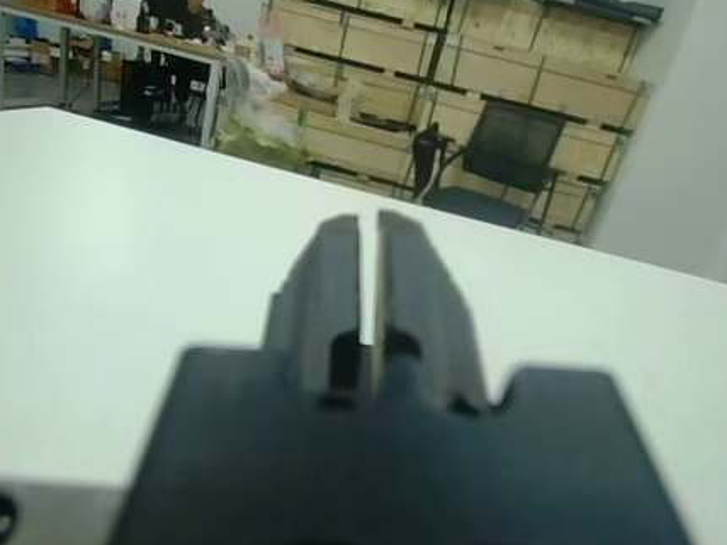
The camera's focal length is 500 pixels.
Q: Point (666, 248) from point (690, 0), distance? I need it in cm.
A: roughly 117.5 cm
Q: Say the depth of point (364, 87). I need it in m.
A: Roughly 3.172 m from the viewpoint.
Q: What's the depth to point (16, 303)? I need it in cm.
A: Around 29.0 cm.
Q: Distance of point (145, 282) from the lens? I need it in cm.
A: Close to 34.6 cm.
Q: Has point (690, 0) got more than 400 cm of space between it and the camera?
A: no
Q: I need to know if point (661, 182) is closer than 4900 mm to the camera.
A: yes
